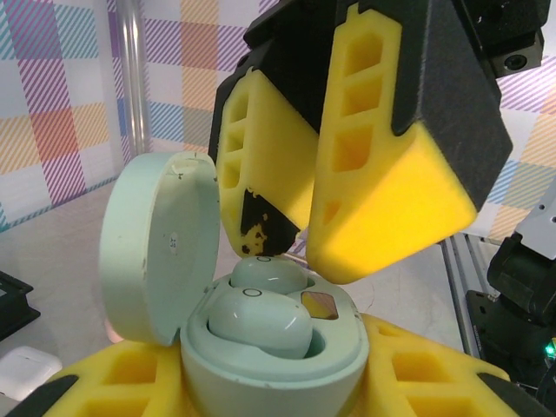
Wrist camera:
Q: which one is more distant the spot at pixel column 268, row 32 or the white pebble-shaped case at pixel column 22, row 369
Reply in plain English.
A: Between the spot at pixel column 268, row 32 and the white pebble-shaped case at pixel column 22, row 369, the one lying at greater depth is the white pebble-shaped case at pixel column 22, row 369.
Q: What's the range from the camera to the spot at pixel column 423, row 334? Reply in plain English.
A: Looking through the camera, the spot at pixel column 423, row 334 is about 43.4 centimetres away.
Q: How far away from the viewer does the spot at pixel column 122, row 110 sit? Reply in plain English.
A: The spot at pixel column 122, row 110 appears at a camera distance of 80.4 centimetres.
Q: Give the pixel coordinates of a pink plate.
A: The camera can't see the pink plate from here.
